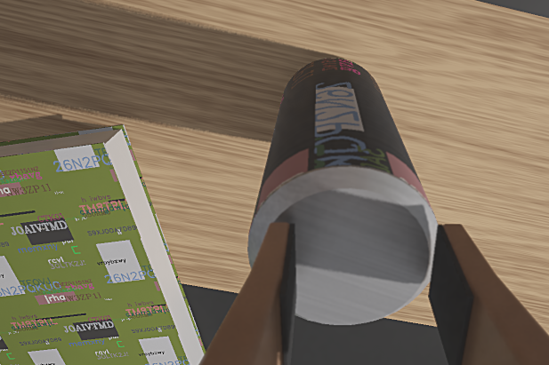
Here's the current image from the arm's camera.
Query: pointing line of jaws within 0.007 m of the can
(yes/no)
Result: no
Query: how much the gripper must go left-right, up-down and front-back for touching the book in m?
Result: left 0.16 m, then down 0.09 m, then forward 0.11 m
Query: How far into the scene is the can, counting from the camera in m?
Result: ~0.11 m
